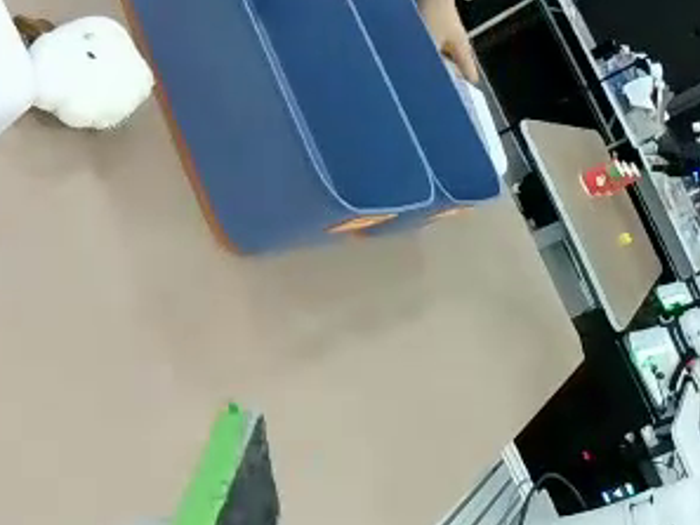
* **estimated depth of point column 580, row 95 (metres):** 4.49
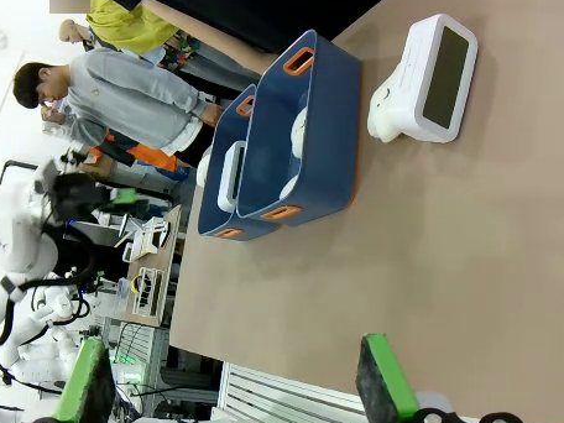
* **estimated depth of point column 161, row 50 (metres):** 2.25
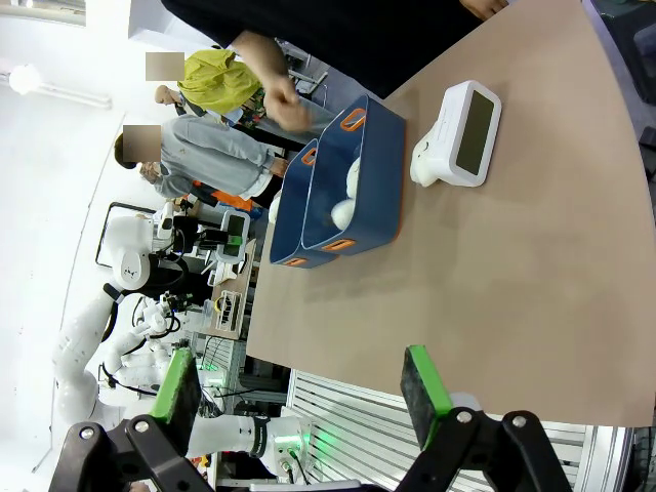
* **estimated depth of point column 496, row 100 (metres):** 0.44
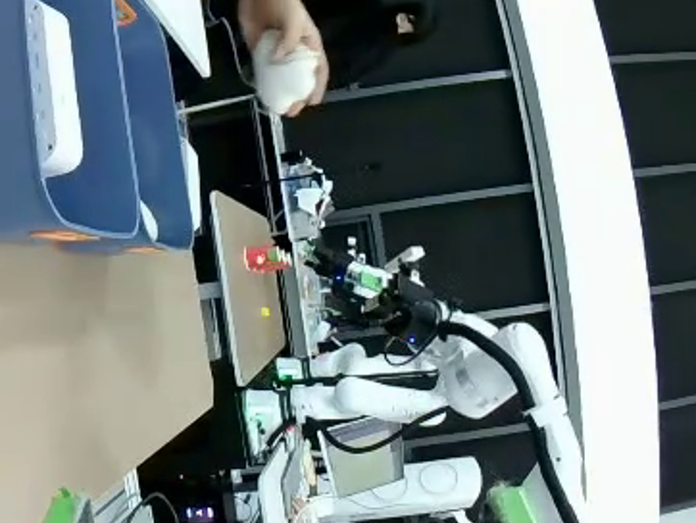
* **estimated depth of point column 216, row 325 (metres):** 2.03
